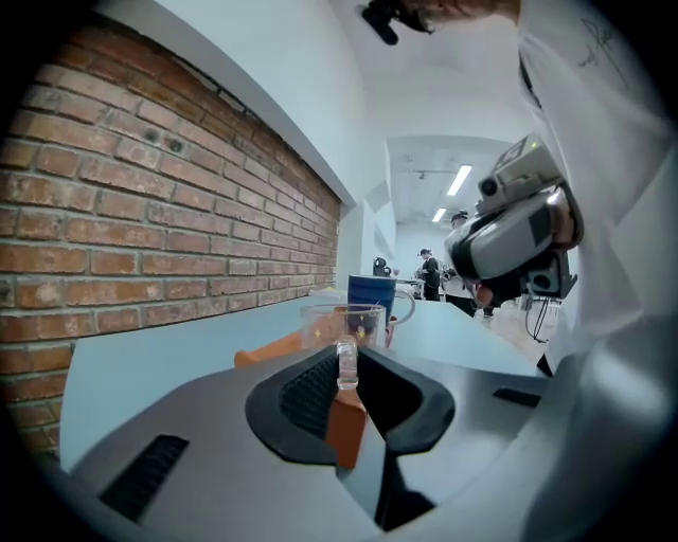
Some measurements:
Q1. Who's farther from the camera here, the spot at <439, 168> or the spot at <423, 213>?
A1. the spot at <423, 213>

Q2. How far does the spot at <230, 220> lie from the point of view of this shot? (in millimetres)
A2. 414mm

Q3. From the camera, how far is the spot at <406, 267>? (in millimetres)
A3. 4522mm

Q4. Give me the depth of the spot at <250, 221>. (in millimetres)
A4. 484mm

